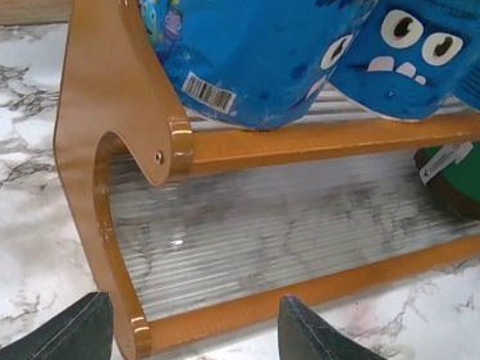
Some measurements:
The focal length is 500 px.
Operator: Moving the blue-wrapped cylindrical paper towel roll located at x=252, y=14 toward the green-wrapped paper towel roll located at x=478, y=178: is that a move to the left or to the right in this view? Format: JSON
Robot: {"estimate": "right"}
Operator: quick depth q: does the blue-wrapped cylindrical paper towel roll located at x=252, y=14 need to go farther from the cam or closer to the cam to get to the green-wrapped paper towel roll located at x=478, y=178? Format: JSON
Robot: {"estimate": "farther"}
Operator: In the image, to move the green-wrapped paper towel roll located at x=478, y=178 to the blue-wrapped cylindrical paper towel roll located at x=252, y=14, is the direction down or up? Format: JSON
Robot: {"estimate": "up"}
